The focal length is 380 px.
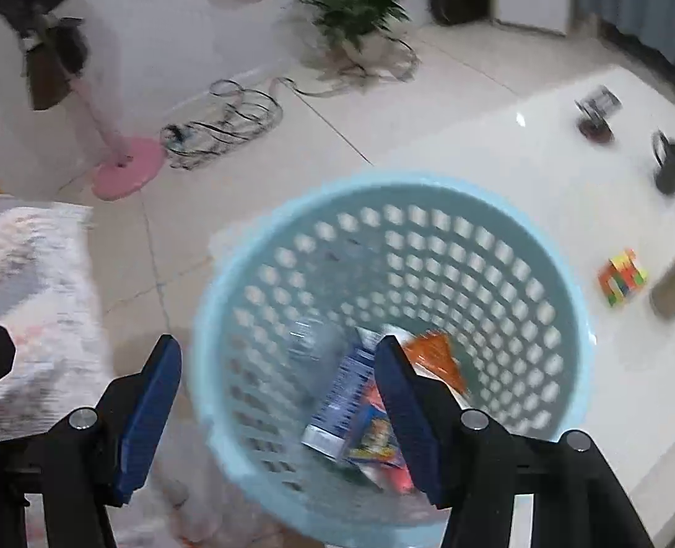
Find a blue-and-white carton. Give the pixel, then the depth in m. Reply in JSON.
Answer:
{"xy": [340, 400], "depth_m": 0.351}

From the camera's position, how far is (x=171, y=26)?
1.233 meters

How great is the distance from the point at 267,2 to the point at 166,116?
716 mm

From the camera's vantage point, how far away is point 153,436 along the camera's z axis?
0.079 m

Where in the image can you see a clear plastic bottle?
[313, 339]

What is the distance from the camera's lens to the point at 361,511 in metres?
0.203

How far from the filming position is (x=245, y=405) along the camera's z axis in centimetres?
25.0

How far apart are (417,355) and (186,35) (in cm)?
158.8

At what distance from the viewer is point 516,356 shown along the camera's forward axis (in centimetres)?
29.9

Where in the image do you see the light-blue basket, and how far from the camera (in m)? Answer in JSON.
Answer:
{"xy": [381, 246], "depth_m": 0.346}

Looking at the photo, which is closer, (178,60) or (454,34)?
(178,60)

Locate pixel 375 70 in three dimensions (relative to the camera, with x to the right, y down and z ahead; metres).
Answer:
(0.199, -0.914, 1.552)

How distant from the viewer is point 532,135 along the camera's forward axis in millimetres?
649

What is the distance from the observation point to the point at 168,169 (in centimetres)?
137.2

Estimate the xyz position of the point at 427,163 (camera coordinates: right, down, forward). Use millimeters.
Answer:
(162, -190, 638)

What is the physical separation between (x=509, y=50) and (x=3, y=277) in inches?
83.26

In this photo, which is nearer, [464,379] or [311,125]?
[464,379]

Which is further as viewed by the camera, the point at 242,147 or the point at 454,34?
the point at 454,34

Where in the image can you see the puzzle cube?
[623, 276]

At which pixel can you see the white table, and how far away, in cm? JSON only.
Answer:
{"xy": [499, 140], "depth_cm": 65.2}

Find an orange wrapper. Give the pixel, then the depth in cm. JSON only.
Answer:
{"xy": [433, 353], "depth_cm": 40.5}

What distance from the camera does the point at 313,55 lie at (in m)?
1.657

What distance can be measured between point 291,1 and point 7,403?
1.808 m
